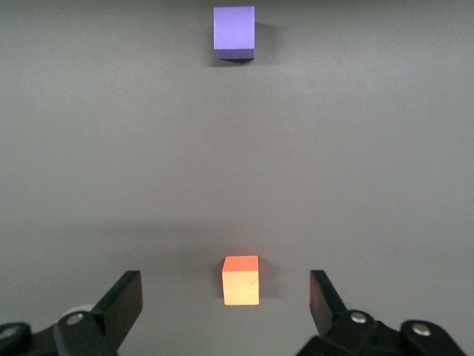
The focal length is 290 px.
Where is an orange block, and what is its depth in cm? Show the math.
Position in the image: (241, 280)
Edge pixels: (239, 256), (241, 305)
Apparent size = √((241 − 239)² + (305 − 256)²) = 49 px
Actual size ≈ 8.3 cm
Distance = focal length × actual size / apparent size = 290 × 8.3 / 49 = 49.1 cm
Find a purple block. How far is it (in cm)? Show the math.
Position in the image: (234, 33)
Edge pixels: (213, 33), (255, 33)
Apparent size = 255 − 213 = 42 px
Actual size ≈ 6.2 cm
Distance = focal length × actual size / apparent size = 290 × 6.2 / 42 = 42.8 cm
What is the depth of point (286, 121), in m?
0.498
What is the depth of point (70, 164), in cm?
53.0
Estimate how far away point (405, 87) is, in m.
0.479
